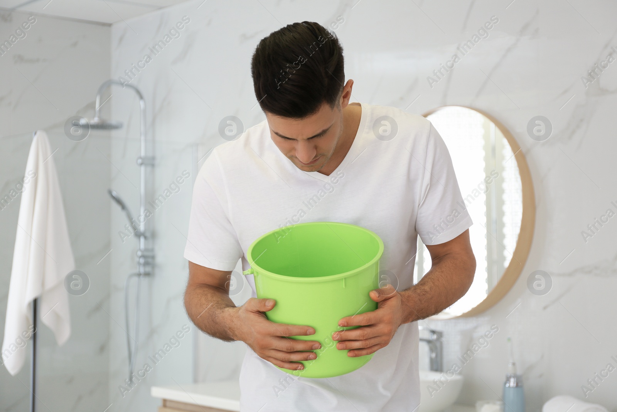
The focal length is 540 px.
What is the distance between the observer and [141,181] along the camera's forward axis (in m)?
2.56

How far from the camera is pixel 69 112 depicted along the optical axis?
281 centimetres

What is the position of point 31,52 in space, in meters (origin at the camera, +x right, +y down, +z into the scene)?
(-1.38, -0.76, 2.71)

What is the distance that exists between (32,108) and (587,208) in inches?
98.6

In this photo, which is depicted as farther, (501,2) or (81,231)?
(81,231)

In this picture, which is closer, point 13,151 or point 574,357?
point 574,357

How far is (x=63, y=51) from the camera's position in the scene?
2799 mm

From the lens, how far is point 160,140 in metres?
2.67

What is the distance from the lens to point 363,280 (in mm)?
784

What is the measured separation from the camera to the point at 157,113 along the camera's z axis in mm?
2719

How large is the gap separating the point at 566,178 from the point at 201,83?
1.62m

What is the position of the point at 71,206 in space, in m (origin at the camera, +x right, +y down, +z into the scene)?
(-0.99, 0.00, 2.27)

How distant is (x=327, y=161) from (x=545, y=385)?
3.74 feet

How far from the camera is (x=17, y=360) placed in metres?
2.13

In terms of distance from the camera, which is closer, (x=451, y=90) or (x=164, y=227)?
(x=451, y=90)

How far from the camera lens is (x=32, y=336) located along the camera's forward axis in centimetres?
214

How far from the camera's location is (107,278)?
2.41 meters

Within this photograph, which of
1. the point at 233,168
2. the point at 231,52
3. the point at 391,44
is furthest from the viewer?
the point at 231,52

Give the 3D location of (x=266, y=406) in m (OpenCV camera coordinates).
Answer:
(-0.08, 0.36, 0.97)

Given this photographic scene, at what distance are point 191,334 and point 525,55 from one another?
1.79 meters

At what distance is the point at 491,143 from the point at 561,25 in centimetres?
40

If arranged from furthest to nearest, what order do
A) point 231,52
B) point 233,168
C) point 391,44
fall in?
point 231,52
point 391,44
point 233,168

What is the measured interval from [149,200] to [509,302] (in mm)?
1665
